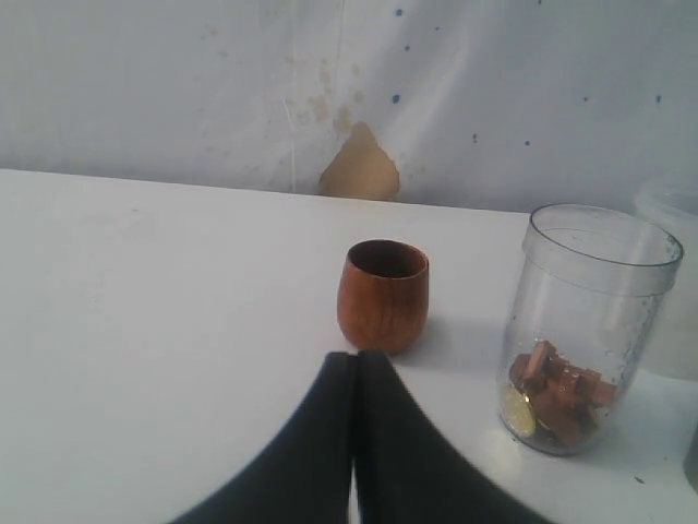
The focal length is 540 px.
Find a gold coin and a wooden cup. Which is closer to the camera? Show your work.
Gold coin: pixel (517, 412), depth ~ 35.0 cm
Wooden cup: pixel (384, 284), depth ~ 39.6 cm
Depths: 35.0 < 39.6
Answer: gold coin
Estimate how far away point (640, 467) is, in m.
0.353
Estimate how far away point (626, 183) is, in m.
0.757
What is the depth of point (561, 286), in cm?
29.7
